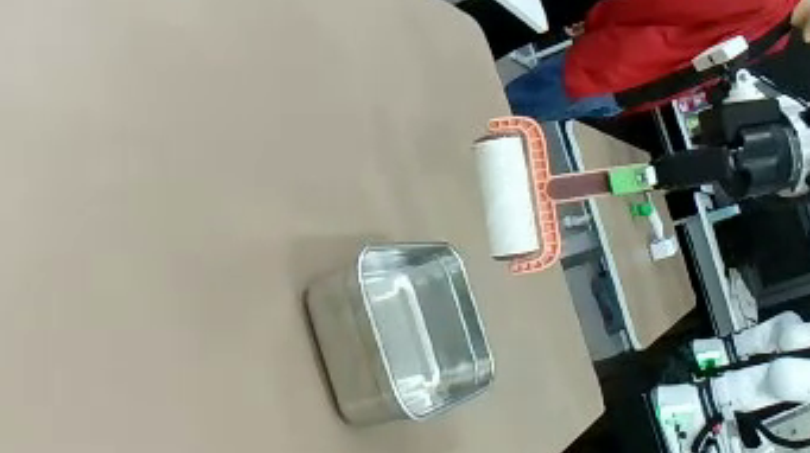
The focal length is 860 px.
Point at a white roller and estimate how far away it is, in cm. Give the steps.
Position in the image: (504, 183)
Edge pixels: (498, 137), (518, 256)
Apparent size = √((518 − 498)² + (256 − 137)²) = 121 px
True size ≈ 10.2 cm
Distance from the camera = focal length × true size ÷ apparent size = 860 × 10.2 ÷ 121 = 72.5 cm
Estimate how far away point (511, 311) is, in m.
0.968
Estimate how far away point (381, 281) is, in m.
0.649
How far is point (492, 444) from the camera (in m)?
0.811
